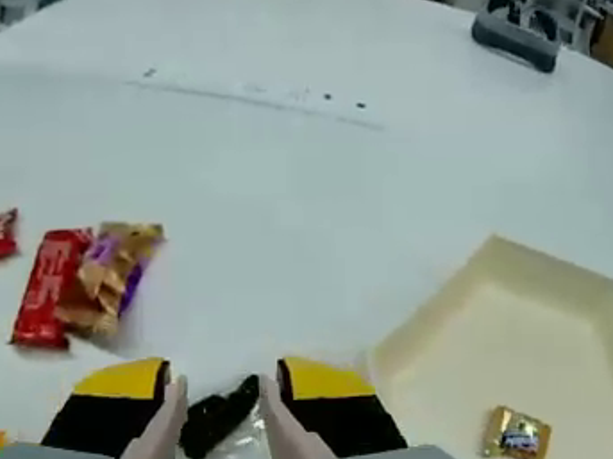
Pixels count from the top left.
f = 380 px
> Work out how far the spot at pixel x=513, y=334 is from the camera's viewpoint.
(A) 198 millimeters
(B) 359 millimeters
A
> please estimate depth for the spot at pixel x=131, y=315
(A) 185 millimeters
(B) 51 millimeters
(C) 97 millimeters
A
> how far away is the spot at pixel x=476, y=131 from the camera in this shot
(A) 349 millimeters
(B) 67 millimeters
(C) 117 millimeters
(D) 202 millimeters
A
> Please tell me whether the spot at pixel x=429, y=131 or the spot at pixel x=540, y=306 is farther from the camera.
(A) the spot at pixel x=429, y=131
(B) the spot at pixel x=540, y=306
A
